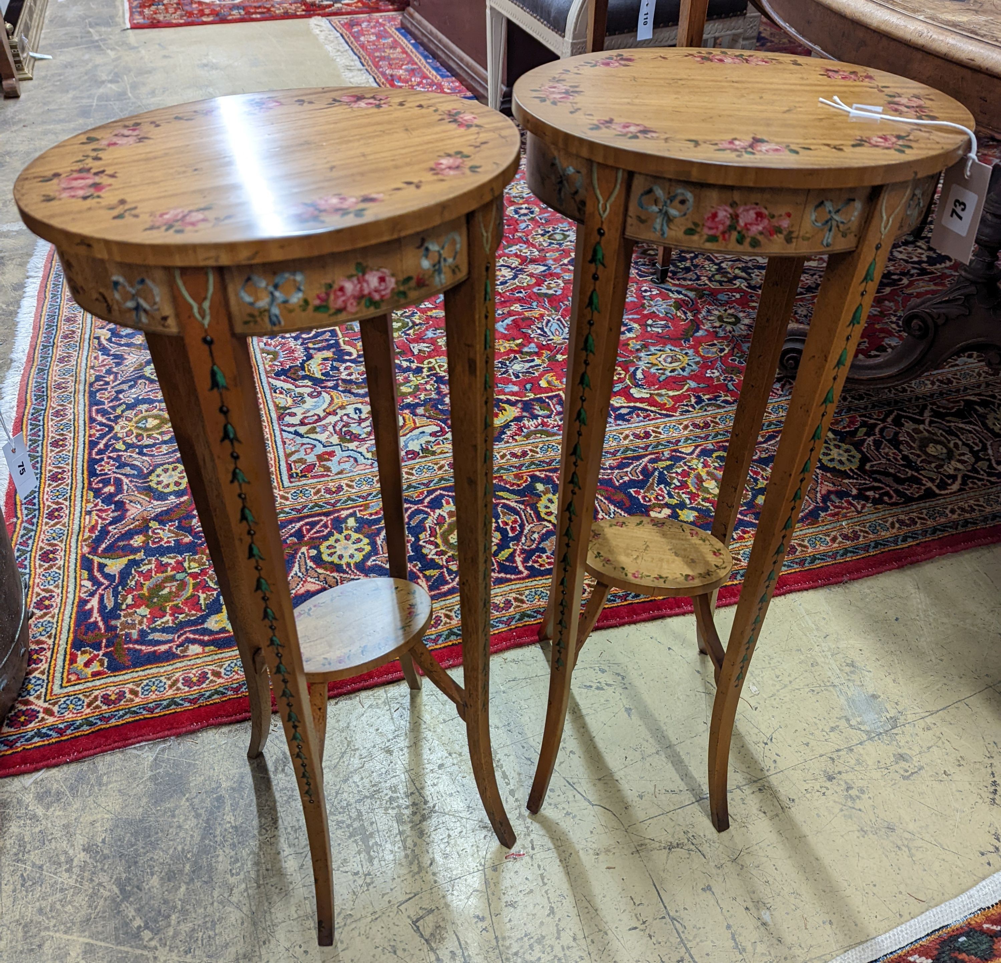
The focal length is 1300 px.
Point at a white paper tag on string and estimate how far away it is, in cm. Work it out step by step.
Pixel: (960, 209)
Opposite edges: (950, 256), (975, 160)
Size in pixels = √((975 − 950)² + (256 − 160)²) = 99 px
Actual size ≈ 8.3 cm
Distance = focal length × actual size / size in pixels = 1300 × 8.3 / 99 = 109.0 cm
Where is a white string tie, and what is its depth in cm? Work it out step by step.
Pixel: (905, 120)
Opposite edges: (819, 98), (975, 144)
Size in pixels = √((975 − 819)² + (144 − 98)²) = 163 px
Actual size ≈ 13.2 cm
Distance = focal length × actual size / size in pixels = 1300 × 13.2 / 163 = 105.3 cm
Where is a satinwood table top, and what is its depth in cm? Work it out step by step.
Pixel: (266, 175)
Opposite edges: (18, 203), (515, 147)
Size in pixels = √((515 − 18)² + (203 − 147)²) = 500 px
Actual size ≈ 35.9 cm
Distance = focal length × actual size / size in pixels = 1300 × 35.9 / 500 = 93.3 cm
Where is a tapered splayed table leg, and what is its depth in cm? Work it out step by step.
Pixel: (241, 524)
Opposite edges: (186, 268), (331, 939)
Size in pixels = √((331 − 186)² + (939 − 268)²) = 686 px
Actual size ≈ 52.2 cm
Distance = focal length × actual size / size in pixels = 1300 × 52.2 / 686 = 98.9 cm
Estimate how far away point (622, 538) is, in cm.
136.1
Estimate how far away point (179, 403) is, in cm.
109.9
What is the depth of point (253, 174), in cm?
93.4
